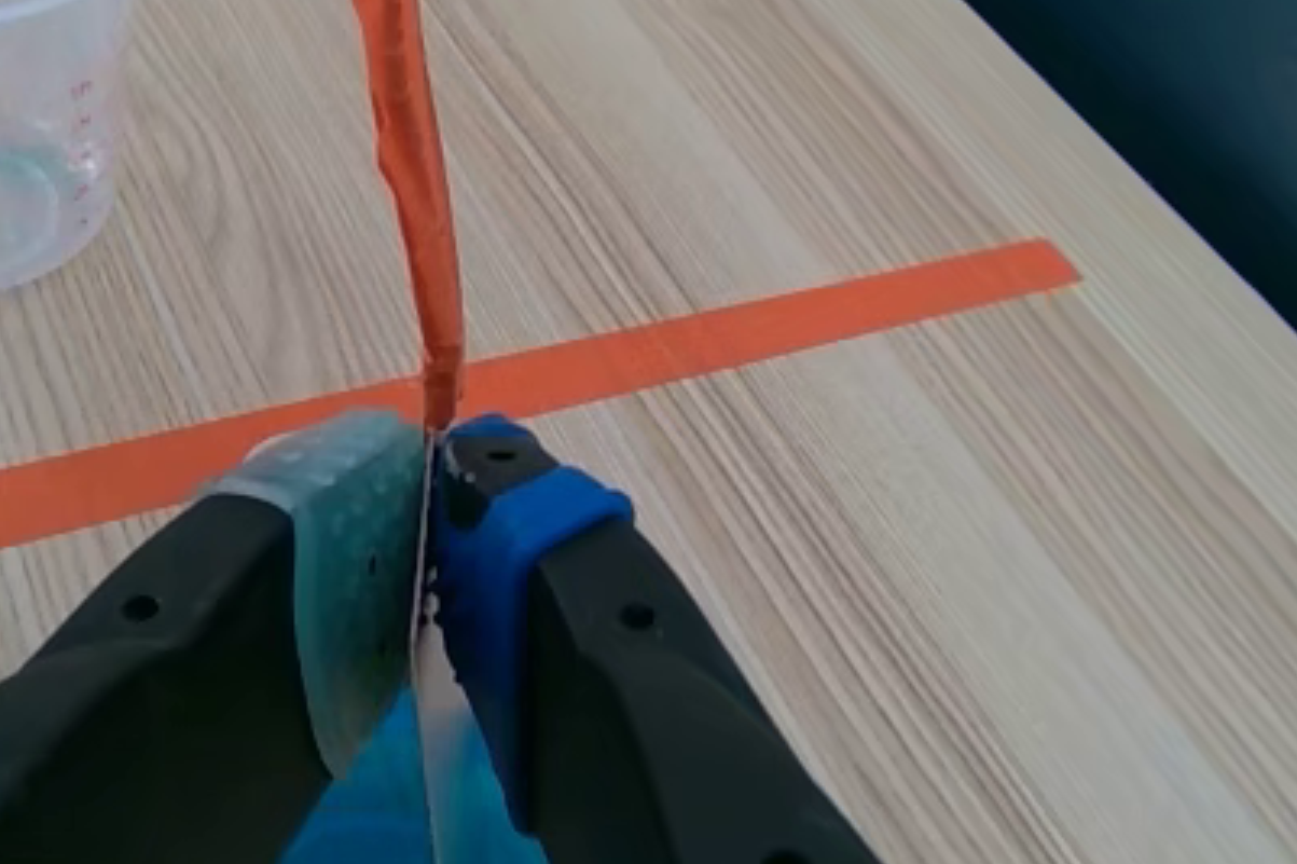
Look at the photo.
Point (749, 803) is 18 centimeters above the work surface.
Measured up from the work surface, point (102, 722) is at 17 centimeters.
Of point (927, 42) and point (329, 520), point (927, 42) is lower.
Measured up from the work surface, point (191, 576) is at 16 centimeters.
